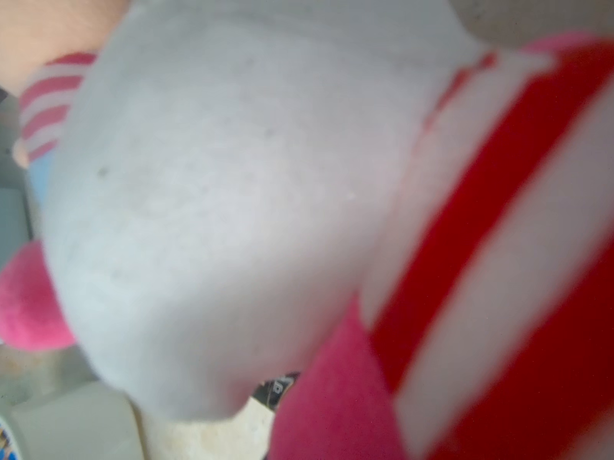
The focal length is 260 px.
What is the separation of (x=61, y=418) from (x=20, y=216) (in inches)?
9.29

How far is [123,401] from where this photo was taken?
21.1 centimetres

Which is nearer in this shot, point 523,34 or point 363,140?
point 363,140

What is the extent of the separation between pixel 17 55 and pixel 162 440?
237 mm

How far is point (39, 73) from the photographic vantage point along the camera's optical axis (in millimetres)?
110

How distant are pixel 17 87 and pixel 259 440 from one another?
8.27 inches

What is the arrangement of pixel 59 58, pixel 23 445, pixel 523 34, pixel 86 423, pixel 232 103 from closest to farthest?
pixel 232 103 < pixel 523 34 < pixel 59 58 < pixel 23 445 < pixel 86 423

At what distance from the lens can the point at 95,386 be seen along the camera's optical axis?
21.2 cm

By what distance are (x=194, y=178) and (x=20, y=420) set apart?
0.787 ft

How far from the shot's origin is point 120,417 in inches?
8.00

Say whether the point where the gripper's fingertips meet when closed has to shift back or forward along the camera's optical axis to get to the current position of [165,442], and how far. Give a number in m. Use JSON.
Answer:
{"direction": "forward", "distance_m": 0.102}

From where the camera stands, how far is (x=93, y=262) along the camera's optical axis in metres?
0.050

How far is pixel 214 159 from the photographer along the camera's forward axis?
4.6 cm

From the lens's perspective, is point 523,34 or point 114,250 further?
point 523,34

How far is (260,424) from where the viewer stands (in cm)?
15.4

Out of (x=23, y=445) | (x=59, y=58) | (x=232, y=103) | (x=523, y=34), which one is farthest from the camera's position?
(x=23, y=445)

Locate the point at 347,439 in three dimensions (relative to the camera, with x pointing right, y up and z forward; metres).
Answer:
(0.007, -0.035, 0.047)

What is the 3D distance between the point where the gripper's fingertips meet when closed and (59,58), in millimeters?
160

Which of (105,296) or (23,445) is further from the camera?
(23,445)

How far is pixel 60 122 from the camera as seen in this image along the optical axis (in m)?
0.107

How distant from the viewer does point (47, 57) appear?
0.109m

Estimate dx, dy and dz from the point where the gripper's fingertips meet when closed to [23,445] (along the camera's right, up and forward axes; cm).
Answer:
(-17.3, -7.3, 6.4)

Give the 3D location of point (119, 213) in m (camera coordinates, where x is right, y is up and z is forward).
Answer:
(-0.035, 0.003, 0.048)

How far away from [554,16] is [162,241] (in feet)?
0.437

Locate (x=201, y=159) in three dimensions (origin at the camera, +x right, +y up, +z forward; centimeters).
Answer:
(-1.9, 1.2, 4.6)

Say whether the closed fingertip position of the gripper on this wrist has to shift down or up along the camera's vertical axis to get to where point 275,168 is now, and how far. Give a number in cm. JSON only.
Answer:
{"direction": "up", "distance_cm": 5.9}

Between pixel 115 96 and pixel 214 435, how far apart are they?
7.71 inches
